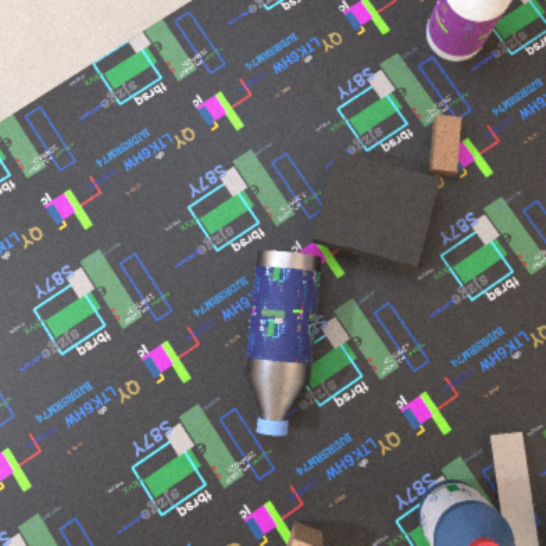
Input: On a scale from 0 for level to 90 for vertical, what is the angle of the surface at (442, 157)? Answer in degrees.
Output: 0°.
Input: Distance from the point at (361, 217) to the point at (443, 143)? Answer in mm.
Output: 121 mm.
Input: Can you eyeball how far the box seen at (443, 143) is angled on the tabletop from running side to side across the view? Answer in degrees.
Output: 84°.
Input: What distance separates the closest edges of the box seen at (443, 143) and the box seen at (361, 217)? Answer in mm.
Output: 12 mm.
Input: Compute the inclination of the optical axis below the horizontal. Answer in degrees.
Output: 86°.
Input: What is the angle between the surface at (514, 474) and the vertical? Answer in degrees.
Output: 90°.
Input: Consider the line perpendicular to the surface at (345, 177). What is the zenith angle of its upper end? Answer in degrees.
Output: 0°.
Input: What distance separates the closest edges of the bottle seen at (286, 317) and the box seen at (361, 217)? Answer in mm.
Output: 15 mm.
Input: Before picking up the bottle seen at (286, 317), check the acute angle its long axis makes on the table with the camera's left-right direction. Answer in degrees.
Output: 84°.
